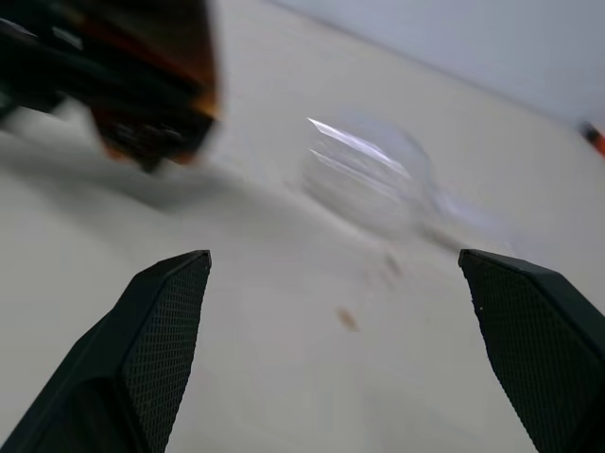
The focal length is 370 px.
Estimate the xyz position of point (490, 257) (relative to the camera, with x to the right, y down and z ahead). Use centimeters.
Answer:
(4.7, 0.8, 9.0)

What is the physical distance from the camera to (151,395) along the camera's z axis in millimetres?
66

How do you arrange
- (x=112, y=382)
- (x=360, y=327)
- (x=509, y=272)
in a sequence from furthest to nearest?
1. (x=360, y=327)
2. (x=509, y=272)
3. (x=112, y=382)

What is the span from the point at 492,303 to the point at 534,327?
15 millimetres

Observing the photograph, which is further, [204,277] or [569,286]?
[204,277]

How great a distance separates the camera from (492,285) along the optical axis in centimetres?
8.7

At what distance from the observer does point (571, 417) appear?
62 millimetres

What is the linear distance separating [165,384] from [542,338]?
0.072m

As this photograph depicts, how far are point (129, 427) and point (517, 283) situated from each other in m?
0.079

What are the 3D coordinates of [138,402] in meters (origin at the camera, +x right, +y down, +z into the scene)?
(-0.026, 0.029, 0.061)

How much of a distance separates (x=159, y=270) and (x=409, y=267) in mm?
222

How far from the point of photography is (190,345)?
3.46 inches

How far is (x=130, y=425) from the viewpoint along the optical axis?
0.060 metres

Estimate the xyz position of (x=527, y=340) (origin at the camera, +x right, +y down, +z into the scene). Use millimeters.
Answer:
(46, 23, 74)

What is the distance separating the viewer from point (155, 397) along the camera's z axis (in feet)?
0.219

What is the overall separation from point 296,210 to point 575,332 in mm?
234

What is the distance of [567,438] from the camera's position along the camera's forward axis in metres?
0.063

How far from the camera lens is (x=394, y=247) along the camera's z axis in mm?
285

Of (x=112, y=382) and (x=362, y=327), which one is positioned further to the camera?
(x=362, y=327)

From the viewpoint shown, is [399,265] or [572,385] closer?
[572,385]

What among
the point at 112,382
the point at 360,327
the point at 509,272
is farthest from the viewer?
the point at 360,327

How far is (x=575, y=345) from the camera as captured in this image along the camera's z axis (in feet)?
0.203

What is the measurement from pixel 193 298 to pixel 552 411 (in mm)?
77
